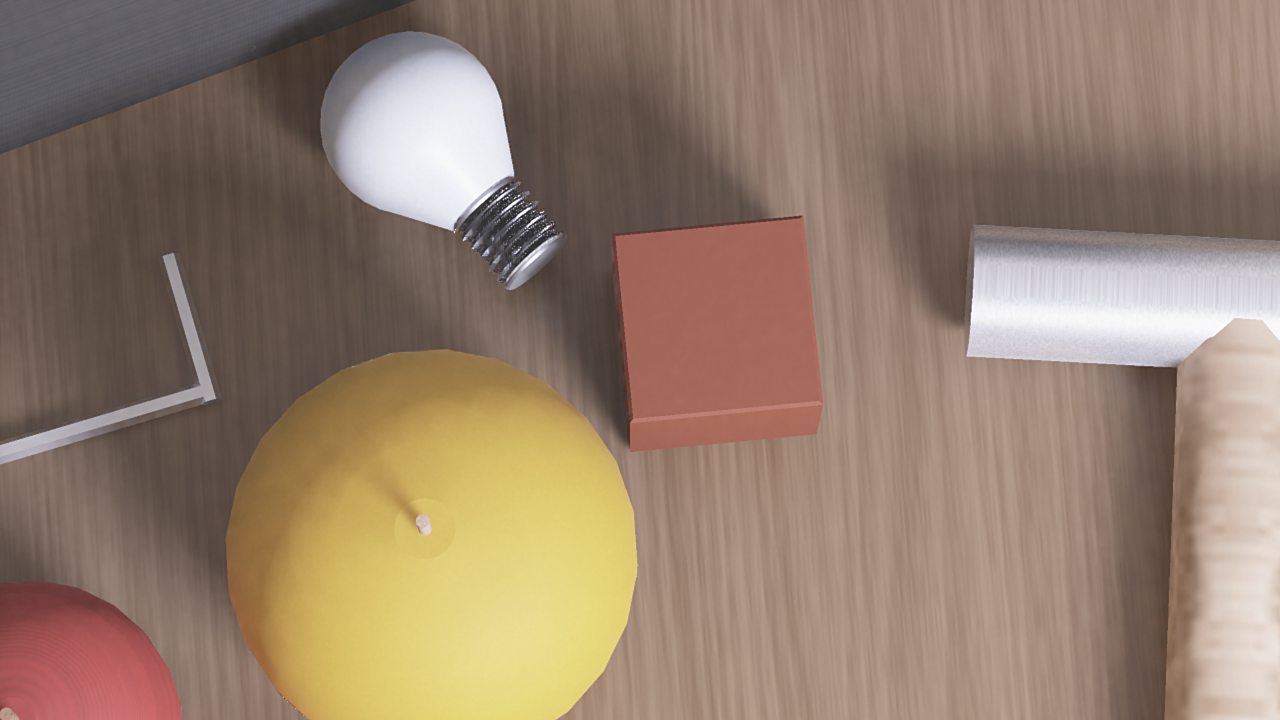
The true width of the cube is 0.039 metres.
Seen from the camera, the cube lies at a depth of 1.018 metres.
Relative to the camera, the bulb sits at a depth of 1.029 metres.
